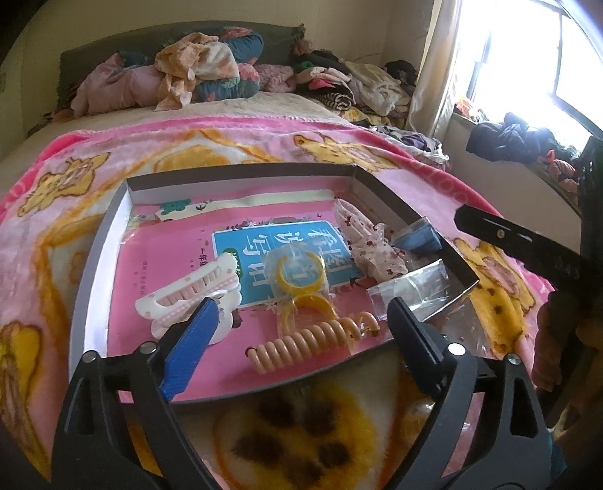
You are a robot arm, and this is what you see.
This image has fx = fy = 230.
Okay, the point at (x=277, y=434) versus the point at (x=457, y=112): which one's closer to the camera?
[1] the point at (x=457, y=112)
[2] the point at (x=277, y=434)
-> [2]
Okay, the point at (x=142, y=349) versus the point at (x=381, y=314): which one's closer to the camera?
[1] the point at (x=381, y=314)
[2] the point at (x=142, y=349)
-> [2]
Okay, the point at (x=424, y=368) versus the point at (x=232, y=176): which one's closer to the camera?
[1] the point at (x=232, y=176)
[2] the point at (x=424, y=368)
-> [2]
